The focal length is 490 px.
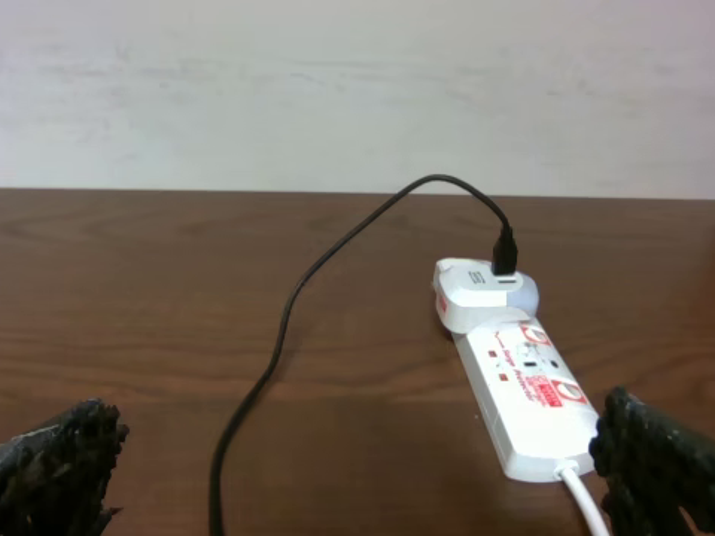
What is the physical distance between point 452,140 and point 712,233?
0.31 meters

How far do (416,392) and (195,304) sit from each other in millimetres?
195

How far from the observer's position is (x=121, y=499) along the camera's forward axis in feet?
0.82

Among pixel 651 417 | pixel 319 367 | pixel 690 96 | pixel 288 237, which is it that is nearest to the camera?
pixel 651 417

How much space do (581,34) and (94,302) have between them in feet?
1.87

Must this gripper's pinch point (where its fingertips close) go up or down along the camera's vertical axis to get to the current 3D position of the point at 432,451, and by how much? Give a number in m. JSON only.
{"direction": "down", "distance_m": 0.073}

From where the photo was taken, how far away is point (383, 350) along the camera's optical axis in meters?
0.36

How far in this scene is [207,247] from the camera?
0.48 m

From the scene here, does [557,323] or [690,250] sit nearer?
[557,323]

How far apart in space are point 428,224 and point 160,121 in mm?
329

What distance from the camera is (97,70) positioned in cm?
51.6

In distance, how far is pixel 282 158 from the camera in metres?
0.59

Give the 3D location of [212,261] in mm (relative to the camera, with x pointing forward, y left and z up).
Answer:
(456, 138, 6)

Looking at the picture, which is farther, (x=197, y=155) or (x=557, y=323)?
(x=197, y=155)

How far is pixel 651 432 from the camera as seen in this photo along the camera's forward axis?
81mm

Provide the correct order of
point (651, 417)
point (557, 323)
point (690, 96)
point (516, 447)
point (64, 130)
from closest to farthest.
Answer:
1. point (651, 417)
2. point (516, 447)
3. point (557, 323)
4. point (64, 130)
5. point (690, 96)

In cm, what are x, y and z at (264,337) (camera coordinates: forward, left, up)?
(36.6, 7.1, -5.3)

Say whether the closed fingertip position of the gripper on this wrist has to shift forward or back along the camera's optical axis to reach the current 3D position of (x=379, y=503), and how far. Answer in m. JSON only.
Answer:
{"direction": "forward", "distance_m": 0.160}

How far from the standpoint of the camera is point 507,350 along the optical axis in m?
0.33

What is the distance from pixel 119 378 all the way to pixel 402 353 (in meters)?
0.20

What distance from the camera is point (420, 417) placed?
0.30 metres

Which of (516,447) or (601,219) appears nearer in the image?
(516,447)

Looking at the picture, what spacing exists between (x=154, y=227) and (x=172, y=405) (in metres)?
0.26

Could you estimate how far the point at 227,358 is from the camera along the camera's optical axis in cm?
34.5

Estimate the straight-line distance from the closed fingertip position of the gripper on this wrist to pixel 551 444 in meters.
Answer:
0.21

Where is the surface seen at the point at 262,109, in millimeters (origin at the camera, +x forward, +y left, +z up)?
(554, 109, 183)

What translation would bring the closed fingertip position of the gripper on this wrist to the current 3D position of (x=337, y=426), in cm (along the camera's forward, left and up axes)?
(20.2, 1.0, -6.3)
